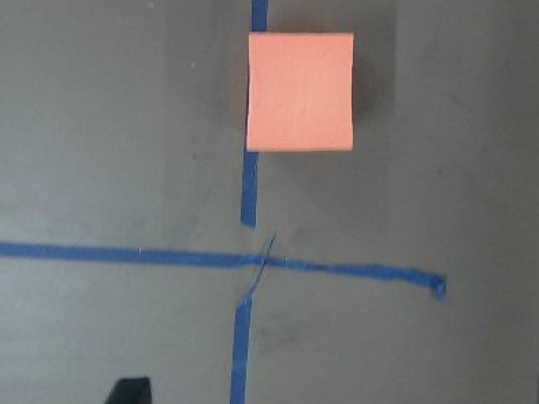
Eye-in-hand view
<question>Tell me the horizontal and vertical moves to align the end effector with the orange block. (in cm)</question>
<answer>Left by 1.1 centimetres, then up by 8.6 centimetres</answer>
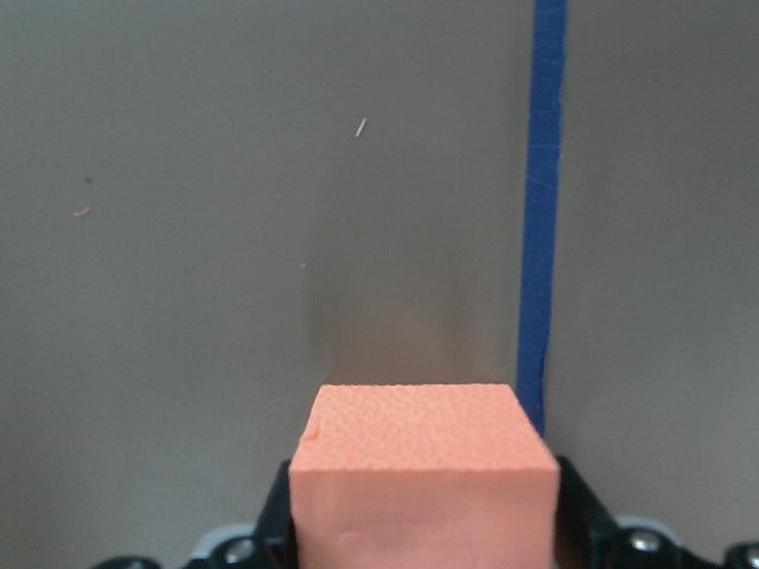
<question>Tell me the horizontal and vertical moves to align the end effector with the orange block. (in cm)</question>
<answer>Left by 0.5 centimetres, then up by 2.2 centimetres</answer>
